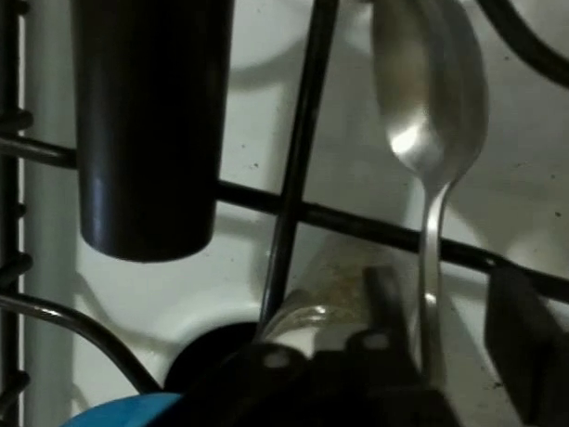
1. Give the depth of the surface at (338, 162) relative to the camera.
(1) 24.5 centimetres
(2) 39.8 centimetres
(1)
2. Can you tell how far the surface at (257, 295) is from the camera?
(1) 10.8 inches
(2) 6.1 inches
(1)
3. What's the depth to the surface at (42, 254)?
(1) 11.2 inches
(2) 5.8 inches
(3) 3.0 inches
(1)
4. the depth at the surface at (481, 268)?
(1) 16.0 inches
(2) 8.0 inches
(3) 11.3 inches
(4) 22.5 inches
(2)
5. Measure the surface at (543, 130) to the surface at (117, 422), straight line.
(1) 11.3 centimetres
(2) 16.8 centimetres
(2)
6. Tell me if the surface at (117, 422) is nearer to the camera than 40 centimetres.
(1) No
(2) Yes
(2)
